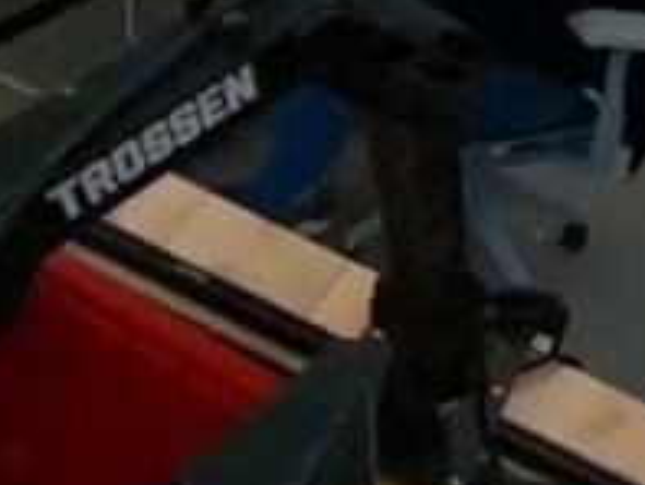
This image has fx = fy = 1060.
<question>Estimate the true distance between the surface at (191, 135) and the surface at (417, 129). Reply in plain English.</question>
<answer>About 14.6 cm apart.</answer>
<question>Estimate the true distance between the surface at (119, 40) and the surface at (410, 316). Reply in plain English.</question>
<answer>About 241.2 cm apart.</answer>
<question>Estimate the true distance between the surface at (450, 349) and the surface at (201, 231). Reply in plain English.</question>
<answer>About 30.9 cm apart.</answer>
